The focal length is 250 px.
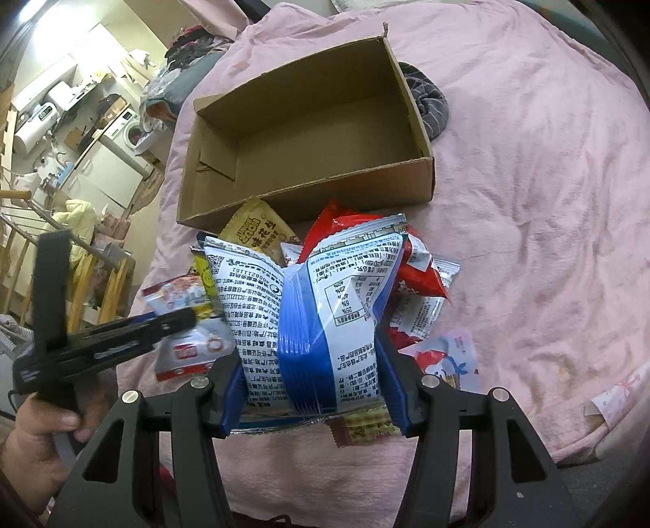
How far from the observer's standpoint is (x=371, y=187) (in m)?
0.206

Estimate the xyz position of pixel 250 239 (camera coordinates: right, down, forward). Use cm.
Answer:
(-6.2, -2.9, 23.6)

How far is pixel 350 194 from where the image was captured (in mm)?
218

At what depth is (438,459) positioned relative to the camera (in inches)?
1.63

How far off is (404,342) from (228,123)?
375mm

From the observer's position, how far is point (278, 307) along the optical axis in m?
0.098

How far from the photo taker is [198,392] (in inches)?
2.65

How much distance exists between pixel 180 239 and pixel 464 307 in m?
0.410

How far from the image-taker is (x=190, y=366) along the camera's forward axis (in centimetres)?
18.7

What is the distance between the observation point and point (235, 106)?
11.36 inches

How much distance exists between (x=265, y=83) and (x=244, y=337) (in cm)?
31.4

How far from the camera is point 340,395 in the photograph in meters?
0.088

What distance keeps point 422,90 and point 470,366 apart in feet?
1.115

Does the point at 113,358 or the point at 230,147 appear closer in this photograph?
the point at 113,358

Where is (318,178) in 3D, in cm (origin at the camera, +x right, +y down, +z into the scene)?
(0.4, -11.6, 30.1)

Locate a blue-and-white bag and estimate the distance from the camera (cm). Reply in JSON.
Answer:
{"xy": [309, 301], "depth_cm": 9.8}

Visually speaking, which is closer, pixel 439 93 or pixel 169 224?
pixel 439 93

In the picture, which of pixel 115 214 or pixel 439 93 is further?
pixel 115 214
